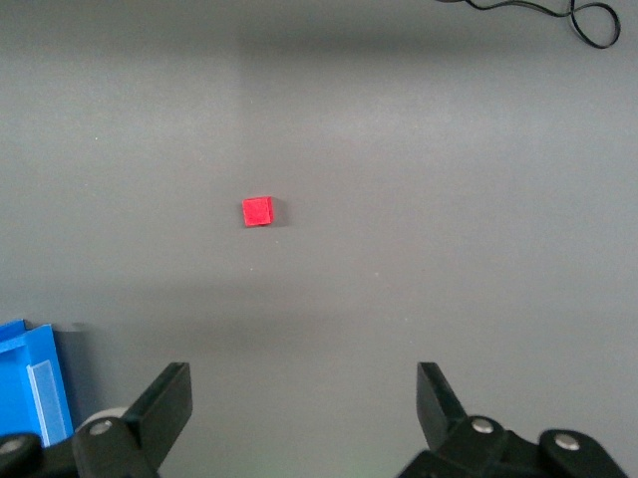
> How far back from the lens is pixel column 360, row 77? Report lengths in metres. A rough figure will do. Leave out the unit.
0.54
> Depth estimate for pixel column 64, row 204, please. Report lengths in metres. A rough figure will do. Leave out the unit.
0.58
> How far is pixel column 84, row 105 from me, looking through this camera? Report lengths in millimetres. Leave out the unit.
554
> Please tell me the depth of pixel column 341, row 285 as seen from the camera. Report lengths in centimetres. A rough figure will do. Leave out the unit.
60
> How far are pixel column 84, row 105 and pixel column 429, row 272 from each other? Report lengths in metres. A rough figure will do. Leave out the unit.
0.57
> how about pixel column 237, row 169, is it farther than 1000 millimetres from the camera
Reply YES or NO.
NO
